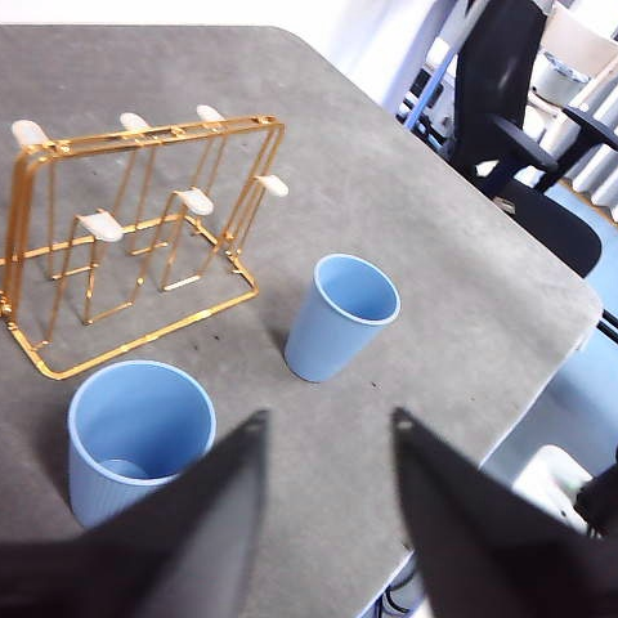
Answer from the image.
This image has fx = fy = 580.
Q1. How far in the gripper's pointing direction does the pale blue plastic cup at 341,327 lie beyond the fingertips? Answer in cm. Answer in JSON.
A1. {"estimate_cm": 34.2}

